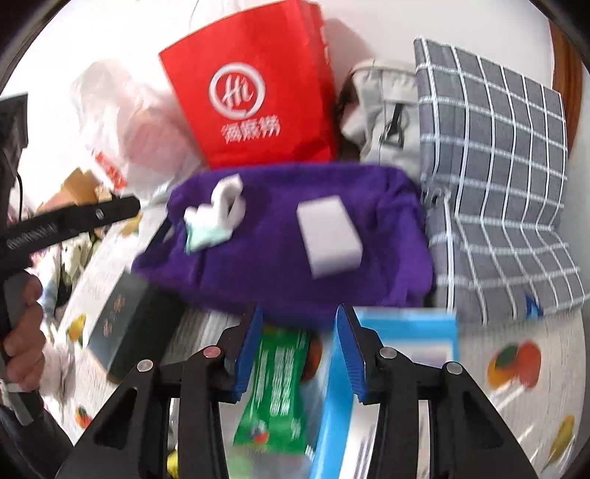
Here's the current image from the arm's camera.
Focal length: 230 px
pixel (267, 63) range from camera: 22 cm
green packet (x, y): (276, 388)
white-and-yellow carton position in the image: no white-and-yellow carton in view
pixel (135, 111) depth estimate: 27 cm
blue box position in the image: (336, 406)
